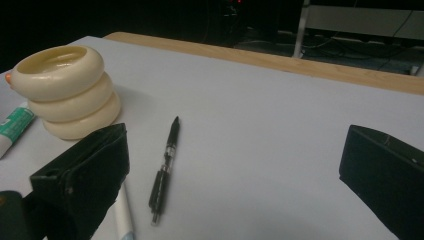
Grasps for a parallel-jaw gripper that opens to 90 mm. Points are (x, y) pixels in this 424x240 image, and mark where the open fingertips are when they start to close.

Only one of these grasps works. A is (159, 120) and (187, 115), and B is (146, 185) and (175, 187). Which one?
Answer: B

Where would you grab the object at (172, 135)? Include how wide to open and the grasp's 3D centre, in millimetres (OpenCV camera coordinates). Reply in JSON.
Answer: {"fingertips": [[145, 160], [193, 157]], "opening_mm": 59, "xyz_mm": [-50, 47, 258]}

